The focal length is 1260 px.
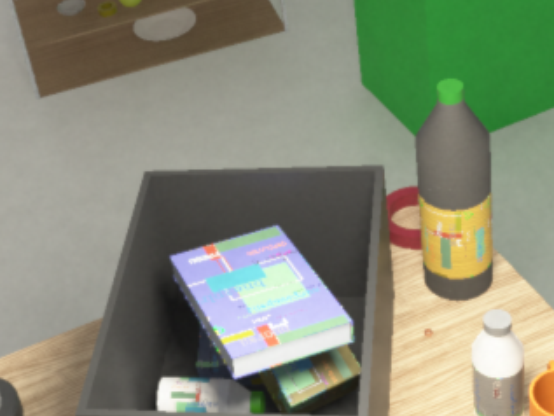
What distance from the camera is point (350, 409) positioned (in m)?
1.554

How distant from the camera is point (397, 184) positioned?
115.97 inches

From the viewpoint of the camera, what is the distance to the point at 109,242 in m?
2.907

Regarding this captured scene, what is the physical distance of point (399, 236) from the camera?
175.2 centimetres

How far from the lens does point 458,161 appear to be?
152.5cm

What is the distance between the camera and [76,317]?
8.959 ft

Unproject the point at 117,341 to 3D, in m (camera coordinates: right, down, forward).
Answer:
(-0.181, 0.153, 1.434)

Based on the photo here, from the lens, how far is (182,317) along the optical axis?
170.3cm

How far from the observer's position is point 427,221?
1.612 metres

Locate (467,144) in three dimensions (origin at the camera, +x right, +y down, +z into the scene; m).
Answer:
(0.222, -0.076, 1.522)

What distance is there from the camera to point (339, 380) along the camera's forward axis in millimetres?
1484
